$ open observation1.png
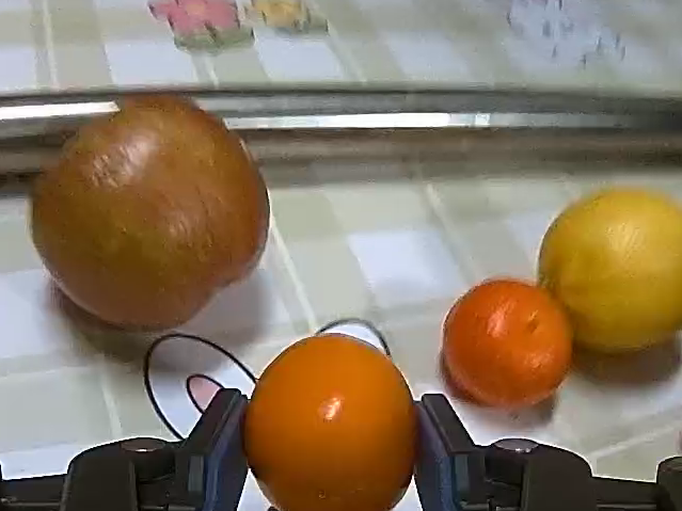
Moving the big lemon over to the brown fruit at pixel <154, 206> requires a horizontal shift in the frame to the left.
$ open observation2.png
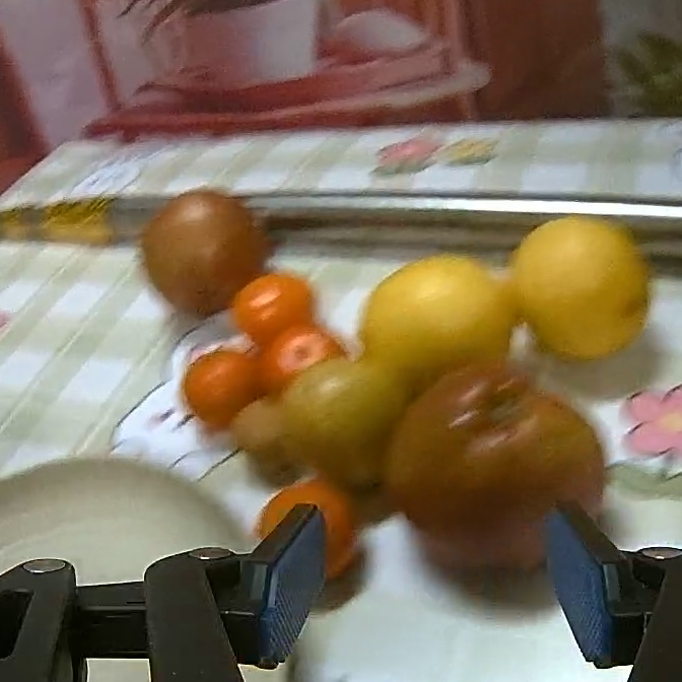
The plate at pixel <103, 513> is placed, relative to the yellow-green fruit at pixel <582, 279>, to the left in this shot.
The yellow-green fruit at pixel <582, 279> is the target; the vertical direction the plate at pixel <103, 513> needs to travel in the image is up.
